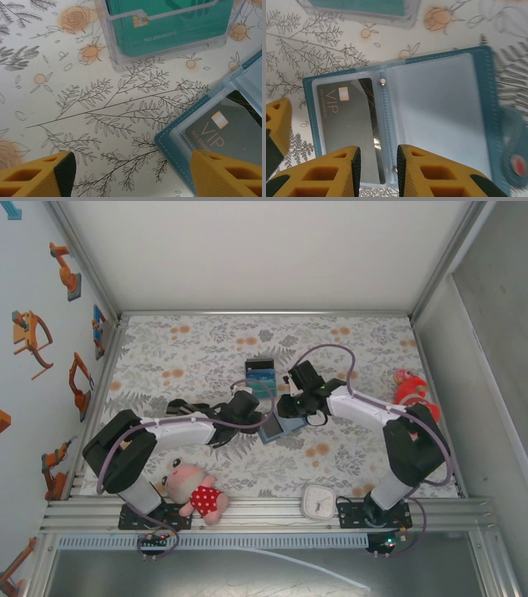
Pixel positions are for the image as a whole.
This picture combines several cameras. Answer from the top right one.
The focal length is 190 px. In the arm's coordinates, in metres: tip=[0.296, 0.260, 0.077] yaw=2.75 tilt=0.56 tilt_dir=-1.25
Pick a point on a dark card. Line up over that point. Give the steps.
Dark card: pixel (345, 116)
Where the gripper would land: (407, 125)
Error right in the image ≈ -0.050 m
Error up in the image ≈ 0.006 m
Image right, in the arm's axes = (cos(yaw), sin(yaw)) = (cos(2.75), sin(2.75)) = (-0.924, 0.382)
Image up, in the arm's axes = (-sin(yaw), cos(yaw)) = (-0.382, -0.924)
Move = error right × image right + error up × image up = -0.050 × (-0.924, 0.382) + 0.006 × (-0.382, -0.924) = (0.044, -0.025) m
New position = tip + move = (0.296, 0.260) + (0.044, -0.025) = (0.340, 0.235) m
Distance to move = √(0.044² + (-0.025)²) = 0.051 m
Lined up before the move (within 0.02 m)? 0.051 ≥ 0.02, so no
